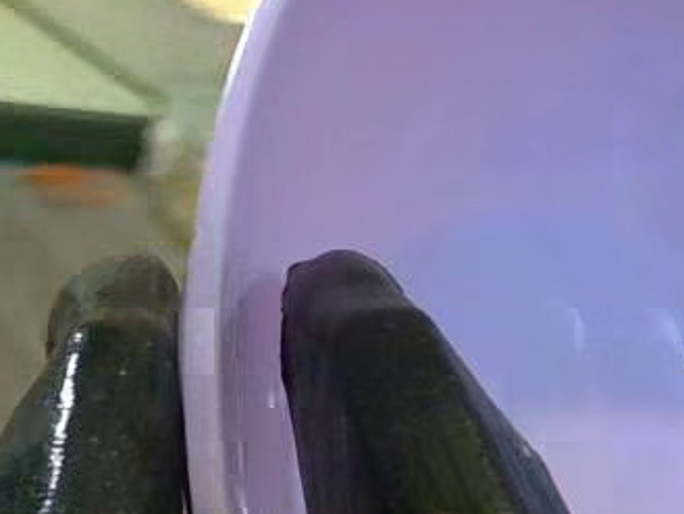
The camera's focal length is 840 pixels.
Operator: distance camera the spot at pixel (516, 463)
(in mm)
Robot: Approx. 65 millimetres.
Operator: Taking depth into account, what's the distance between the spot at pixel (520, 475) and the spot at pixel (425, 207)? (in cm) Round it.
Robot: Approx. 6 centimetres.
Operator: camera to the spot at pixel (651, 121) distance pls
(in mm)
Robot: Approx. 140 millimetres.
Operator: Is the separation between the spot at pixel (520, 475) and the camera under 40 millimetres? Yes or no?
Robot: No.
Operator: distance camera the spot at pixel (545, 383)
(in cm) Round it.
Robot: Approx. 13 centimetres.
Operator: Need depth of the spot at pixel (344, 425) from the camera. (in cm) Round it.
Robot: Approx. 7 centimetres.
